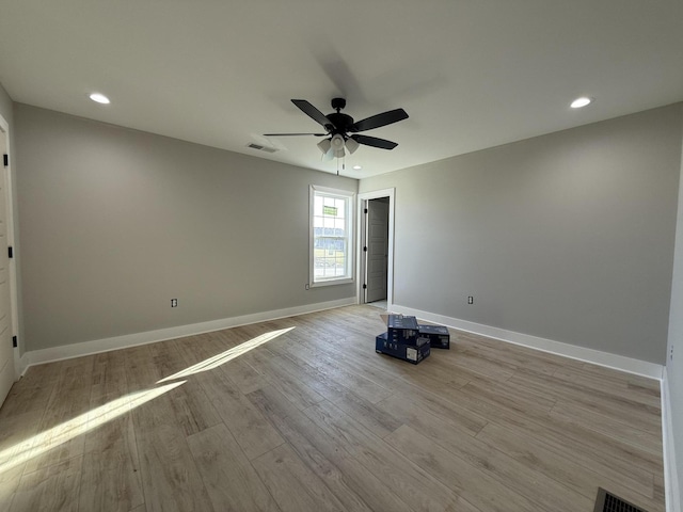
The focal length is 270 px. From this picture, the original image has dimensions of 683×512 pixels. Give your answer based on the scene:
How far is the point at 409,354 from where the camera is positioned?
9.59 feet

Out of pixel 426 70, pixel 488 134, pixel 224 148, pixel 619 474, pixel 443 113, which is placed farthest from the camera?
pixel 224 148

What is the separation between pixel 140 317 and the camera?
3.36m

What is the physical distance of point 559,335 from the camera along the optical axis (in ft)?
10.5

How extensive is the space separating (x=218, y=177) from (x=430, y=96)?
9.87ft

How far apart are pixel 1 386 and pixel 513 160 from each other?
5649 mm

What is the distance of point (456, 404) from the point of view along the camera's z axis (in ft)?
7.11

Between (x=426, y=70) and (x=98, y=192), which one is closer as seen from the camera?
(x=426, y=70)

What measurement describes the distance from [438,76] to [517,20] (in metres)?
0.61

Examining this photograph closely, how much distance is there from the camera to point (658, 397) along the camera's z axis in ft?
7.57

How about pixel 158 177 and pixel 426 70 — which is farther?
pixel 158 177

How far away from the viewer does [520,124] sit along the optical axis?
9.81ft

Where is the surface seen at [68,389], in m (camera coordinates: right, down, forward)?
(-2.40, 1.18, 2.34)

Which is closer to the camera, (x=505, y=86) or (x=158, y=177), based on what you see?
(x=505, y=86)

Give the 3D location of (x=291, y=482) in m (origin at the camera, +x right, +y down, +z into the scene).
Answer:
(-0.27, 1.24, 1.46)

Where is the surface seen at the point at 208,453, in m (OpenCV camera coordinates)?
(-0.82, 1.23, 1.65)

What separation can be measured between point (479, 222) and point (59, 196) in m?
5.15

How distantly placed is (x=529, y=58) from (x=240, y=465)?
3321 mm

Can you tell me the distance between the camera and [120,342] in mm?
3219

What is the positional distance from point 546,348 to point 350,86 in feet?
12.1

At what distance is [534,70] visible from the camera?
206cm

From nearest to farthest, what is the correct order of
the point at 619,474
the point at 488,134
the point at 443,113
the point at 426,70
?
the point at 619,474 → the point at 426,70 → the point at 443,113 → the point at 488,134

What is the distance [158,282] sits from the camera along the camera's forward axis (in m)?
3.47
